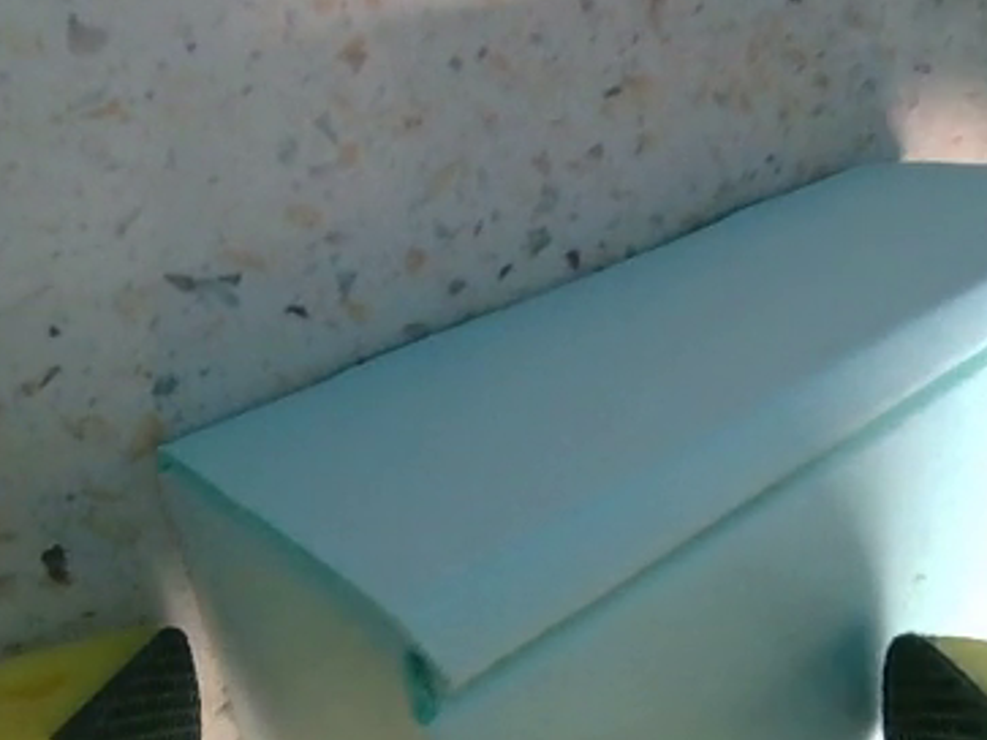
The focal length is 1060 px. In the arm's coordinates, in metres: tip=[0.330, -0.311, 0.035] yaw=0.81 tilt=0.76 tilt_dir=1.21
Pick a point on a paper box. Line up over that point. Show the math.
Paper box: pixel (746, 466)
Going straight down, the gripper lands at: (541, 686)
Error right in the image ≈ 0.003 m
Error up in the image ≈ 0.025 m
Image right, in the arm's axes = (cos(yaw), sin(yaw)) = (cos(0.81), sin(0.81)) = (0.689, 0.724)
Image up, in the arm's axes = (-sin(yaw), cos(yaw)) = (-0.724, 0.689)
Move = error right × image right + error up × image up = 0.003 × (0.689, 0.724) + 0.025 × (-0.724, 0.689) = (-0.016, 0.019) m
Goal = tip + move = (0.330, -0.311) + (-0.016, 0.019) = (0.314, -0.292) m
Distance to move = √((-0.016)² + 0.019²) = 0.025 m
Lined up before the move (within 0.02 m)? 0.025 ≥ 0.02, so no
